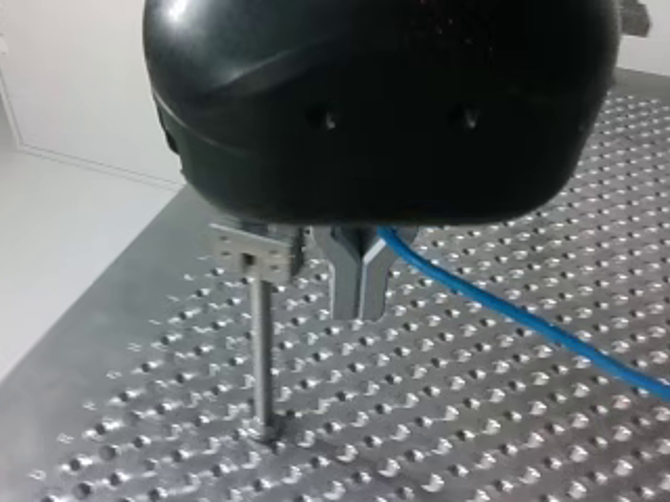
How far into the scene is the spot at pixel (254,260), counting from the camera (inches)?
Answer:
9.0 inches
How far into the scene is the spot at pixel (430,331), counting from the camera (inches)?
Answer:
14.1 inches
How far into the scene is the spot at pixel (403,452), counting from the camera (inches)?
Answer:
11.7 inches
